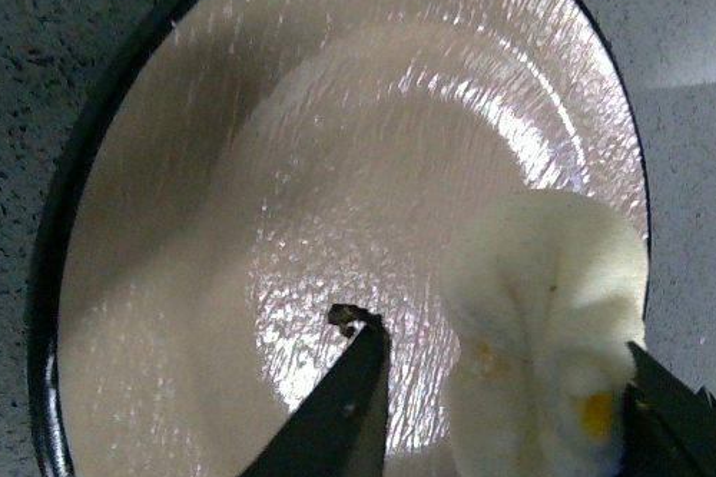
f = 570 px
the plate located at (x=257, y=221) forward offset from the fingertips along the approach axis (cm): 5.1
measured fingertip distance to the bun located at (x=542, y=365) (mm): 17
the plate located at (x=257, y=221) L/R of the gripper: left
